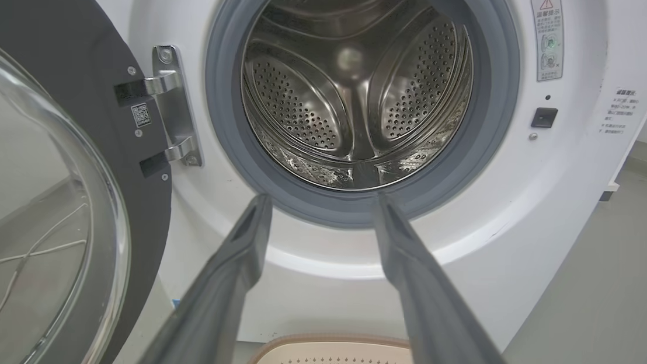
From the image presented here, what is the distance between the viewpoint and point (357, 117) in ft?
2.375

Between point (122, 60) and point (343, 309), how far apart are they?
44.2cm

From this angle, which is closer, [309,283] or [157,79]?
[157,79]

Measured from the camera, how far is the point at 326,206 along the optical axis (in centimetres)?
41.3

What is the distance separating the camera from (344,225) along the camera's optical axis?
1.346ft

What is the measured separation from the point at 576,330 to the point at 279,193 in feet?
2.296

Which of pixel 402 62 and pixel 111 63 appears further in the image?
pixel 402 62

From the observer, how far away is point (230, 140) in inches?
13.95

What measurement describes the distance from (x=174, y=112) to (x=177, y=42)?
7.6 centimetres

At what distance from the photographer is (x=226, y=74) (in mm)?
317

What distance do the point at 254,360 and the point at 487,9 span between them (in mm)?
501

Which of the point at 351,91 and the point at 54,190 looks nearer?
the point at 54,190

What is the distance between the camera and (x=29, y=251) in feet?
0.709

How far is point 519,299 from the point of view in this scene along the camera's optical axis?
43.9 centimetres

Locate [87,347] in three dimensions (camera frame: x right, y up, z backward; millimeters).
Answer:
(-176, -124, -210)

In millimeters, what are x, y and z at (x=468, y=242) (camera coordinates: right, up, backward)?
(200, -84, -397)

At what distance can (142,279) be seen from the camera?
1.017 ft

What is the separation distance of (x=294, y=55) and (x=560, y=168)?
1.798 ft

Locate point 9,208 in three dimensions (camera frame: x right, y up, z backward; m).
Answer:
(-0.218, -0.018, -0.193)

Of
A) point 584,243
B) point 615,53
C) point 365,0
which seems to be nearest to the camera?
point 615,53

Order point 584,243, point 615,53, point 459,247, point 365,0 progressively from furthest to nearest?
point 584,243
point 365,0
point 459,247
point 615,53

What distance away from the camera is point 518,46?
0.916 ft

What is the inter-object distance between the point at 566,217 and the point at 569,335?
0.417 metres
